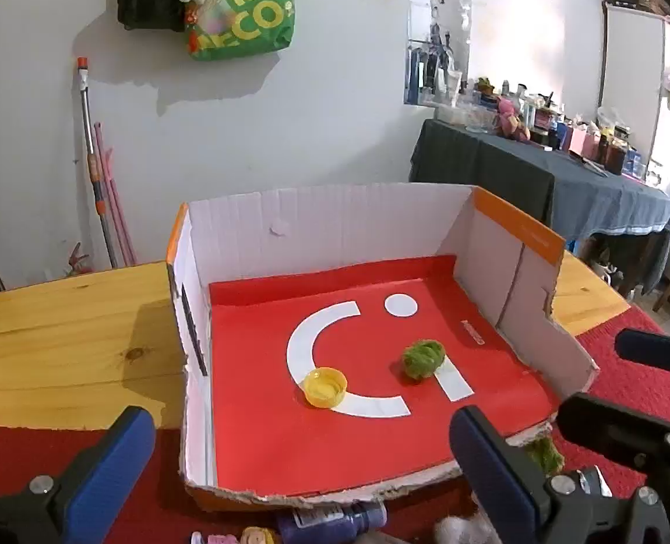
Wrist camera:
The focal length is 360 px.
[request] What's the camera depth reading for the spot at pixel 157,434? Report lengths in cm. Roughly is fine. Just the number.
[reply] 21
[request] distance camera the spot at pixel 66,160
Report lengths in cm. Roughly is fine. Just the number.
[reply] 96
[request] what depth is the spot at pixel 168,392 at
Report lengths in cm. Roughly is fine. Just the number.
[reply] 24
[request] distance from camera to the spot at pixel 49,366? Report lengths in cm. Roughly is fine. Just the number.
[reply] 25
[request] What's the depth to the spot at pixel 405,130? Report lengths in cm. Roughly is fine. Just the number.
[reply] 134
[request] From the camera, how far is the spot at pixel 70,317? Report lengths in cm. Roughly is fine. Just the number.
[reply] 31
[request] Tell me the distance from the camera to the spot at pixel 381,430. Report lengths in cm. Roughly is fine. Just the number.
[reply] 22
